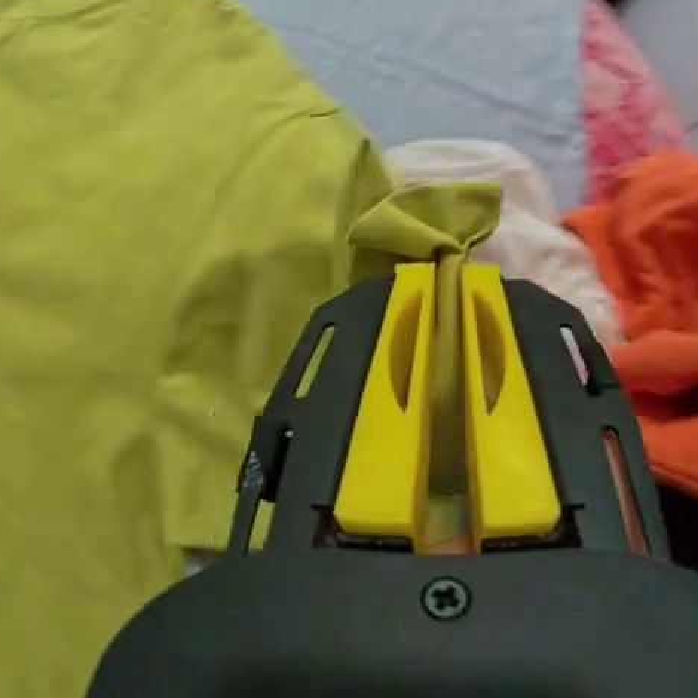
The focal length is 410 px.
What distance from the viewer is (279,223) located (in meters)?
0.23

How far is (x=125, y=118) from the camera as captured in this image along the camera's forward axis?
0.23 m

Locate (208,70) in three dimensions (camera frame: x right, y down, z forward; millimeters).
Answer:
(-107, -183, 243)

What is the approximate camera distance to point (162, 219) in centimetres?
22.2

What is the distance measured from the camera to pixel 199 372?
20.8 cm

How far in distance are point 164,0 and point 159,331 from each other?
254mm

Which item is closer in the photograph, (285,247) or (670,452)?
(670,452)

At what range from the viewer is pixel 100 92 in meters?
0.22

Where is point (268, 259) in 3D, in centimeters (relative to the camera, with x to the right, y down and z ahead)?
(-4.4, -4.6, 22.1)

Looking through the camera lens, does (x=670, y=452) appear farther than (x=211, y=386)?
No

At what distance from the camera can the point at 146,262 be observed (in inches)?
8.49

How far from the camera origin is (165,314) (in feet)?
0.69

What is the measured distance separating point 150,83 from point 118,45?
5.1 cm

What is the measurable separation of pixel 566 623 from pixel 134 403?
0.21m

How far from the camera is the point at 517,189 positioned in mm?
239

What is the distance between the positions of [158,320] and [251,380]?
58 millimetres

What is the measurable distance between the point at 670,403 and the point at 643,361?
0.078ft

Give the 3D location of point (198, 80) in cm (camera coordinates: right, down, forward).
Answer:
(-11.2, -17.3, 24.1)

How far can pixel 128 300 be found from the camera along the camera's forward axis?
21.0 cm

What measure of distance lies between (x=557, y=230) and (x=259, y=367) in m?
0.20

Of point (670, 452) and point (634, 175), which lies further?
point (634, 175)
